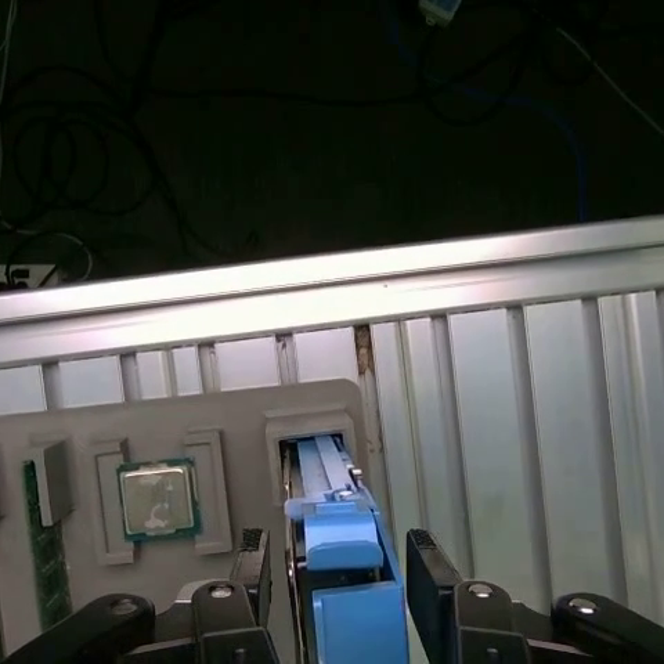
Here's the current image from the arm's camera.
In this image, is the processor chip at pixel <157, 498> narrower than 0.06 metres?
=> yes
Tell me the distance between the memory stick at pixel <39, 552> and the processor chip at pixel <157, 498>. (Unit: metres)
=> 0.056 metres
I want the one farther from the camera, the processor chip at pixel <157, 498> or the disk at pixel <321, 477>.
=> the processor chip
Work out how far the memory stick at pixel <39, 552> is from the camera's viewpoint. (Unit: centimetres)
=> 24.5 centimetres
